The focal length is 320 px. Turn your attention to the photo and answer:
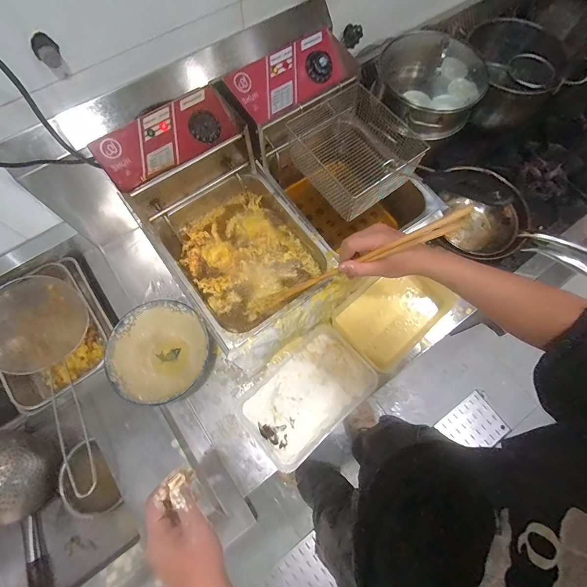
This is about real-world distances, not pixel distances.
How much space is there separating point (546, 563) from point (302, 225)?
1.824ft

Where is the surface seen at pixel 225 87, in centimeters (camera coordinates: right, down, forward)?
(-12.8, -38.7, 59.9)

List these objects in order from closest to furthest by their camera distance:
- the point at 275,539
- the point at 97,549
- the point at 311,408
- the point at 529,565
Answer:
the point at 529,565 → the point at 311,408 → the point at 97,549 → the point at 275,539

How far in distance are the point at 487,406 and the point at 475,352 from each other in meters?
0.278

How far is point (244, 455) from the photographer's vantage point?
65.8 centimetres

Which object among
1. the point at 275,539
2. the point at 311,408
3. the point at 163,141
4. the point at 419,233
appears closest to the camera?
the point at 419,233

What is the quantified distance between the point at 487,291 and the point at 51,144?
0.774 m

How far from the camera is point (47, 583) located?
90.7cm

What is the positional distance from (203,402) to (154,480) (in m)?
0.197

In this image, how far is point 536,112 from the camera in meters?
0.960

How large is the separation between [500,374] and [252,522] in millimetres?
1456

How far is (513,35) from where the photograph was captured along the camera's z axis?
0.997 m

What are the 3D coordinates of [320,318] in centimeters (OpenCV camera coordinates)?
(5.7, 5.4, 67.9)

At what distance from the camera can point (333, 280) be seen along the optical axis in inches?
23.59

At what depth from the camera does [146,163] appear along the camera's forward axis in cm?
57.3

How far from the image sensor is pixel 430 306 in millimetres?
709

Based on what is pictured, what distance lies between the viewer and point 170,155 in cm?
58.6

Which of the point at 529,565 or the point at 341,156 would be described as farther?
the point at 341,156

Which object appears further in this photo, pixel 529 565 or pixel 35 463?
pixel 35 463

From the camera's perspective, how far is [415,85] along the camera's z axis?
88.6cm

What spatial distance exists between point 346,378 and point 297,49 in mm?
678

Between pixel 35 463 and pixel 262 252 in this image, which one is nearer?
pixel 262 252

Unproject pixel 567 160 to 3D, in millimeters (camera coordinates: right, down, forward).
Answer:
(847, -412, 988)
